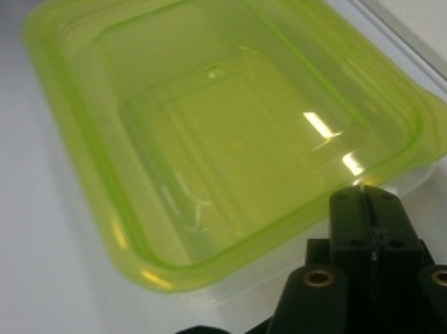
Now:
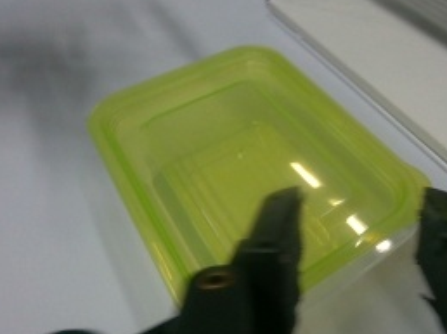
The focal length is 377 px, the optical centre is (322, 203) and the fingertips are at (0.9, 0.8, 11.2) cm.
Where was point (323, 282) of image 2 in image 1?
[304, 234]
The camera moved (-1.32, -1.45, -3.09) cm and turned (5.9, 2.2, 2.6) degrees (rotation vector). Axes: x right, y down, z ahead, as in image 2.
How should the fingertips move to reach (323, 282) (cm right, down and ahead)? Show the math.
Same point in image 1: (304, 234)
Lens distortion: small
With the camera's turn undone = (304, 234) rotated by (-5.9, -2.2, -2.6) degrees = (291, 275)
Shift in x = 291 - 323 = -32 px
Pixels from centre = 291 - 322 = -31 px
Depth = (focal length * move right - pixels from centre * move ahead) / shift = (377 * (-1.32) - (-31) * (-3.09)) / (-32) = (-497.64 - 95.79) / (-32) = -593.43 / (-32) = 18.5 cm
Right of the camera = (x - centre x) * depth / focal length = (323 - 322) * 18.5 / 377 = 0.0 cm
Down from the camera = (y - centre y) * depth / focal length = (282 - 203) * 18.5 / 377 = 3.9 cm
Offset = (right, down, depth) - fingertips = (0.0, 3.9, 18.5) - (0.9, 0.8, 11.2) = (-0.9, 3.1, 7.3) cm
Is that point where the fingertips would close? no
